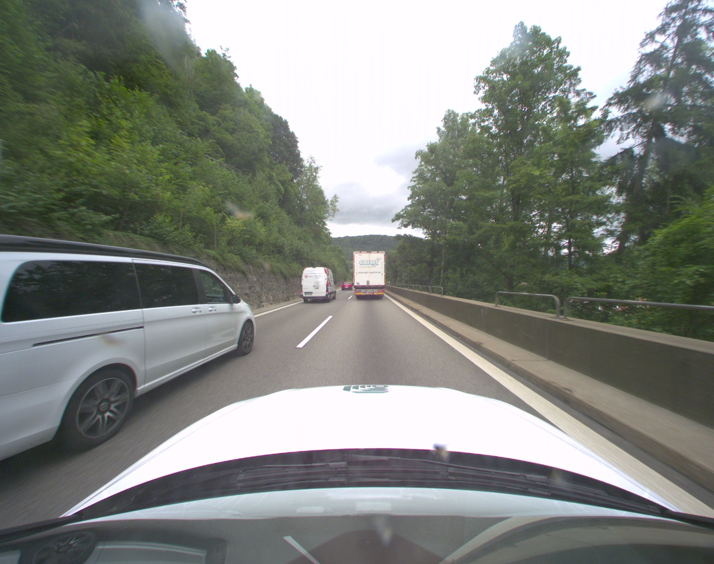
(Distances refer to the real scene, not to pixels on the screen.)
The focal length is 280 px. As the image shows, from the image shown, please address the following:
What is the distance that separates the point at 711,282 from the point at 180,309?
1403cm

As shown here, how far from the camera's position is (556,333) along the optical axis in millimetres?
4534

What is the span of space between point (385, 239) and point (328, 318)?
11484 mm

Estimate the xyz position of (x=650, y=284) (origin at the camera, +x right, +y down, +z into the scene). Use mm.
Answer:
(10624, 96, 9817)

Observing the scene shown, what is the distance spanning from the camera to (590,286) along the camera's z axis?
10961 mm

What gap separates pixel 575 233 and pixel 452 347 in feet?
32.6

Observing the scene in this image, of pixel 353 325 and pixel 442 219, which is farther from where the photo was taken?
pixel 442 219

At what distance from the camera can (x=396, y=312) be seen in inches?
512

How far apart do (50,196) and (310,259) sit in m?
27.5

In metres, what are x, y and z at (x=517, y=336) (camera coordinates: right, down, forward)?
(3.34, 1.11, 5.68)

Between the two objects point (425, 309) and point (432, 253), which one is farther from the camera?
point (432, 253)

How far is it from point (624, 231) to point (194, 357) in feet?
55.2

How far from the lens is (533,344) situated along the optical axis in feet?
16.9

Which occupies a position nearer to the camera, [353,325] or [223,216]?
[353,325]

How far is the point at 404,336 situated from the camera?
24.3ft

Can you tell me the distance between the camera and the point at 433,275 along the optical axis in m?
35.8

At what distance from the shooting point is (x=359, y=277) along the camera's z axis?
2164cm

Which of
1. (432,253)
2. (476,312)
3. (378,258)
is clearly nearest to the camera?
(476,312)

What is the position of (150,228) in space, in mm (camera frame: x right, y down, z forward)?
(-6669, -1708, 9047)

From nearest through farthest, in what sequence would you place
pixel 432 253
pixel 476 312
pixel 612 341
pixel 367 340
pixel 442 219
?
pixel 612 341, pixel 367 340, pixel 476 312, pixel 442 219, pixel 432 253

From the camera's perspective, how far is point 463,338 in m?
6.93

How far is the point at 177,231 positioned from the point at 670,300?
15972 millimetres

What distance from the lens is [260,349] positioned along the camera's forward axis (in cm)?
619
